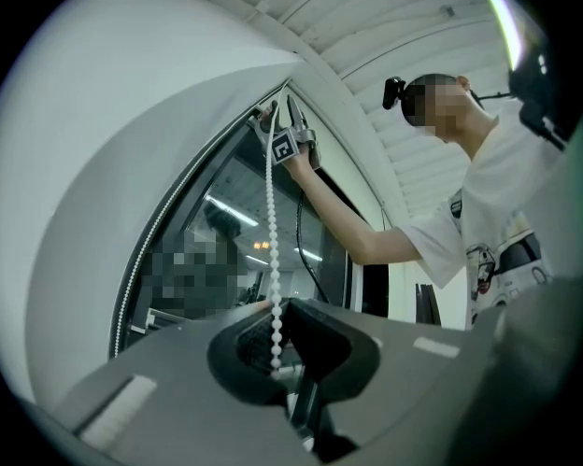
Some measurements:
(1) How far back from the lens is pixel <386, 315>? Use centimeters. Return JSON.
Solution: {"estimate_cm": 99.6}
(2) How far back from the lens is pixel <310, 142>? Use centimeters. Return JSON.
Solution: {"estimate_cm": 28.4}
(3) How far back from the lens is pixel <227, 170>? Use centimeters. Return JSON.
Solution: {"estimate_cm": 40.7}
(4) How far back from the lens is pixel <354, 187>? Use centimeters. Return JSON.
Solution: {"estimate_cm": 103.4}
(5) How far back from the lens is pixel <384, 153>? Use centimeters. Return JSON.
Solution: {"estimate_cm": 128.2}
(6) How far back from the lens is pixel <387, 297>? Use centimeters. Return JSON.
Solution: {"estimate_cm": 108.1}
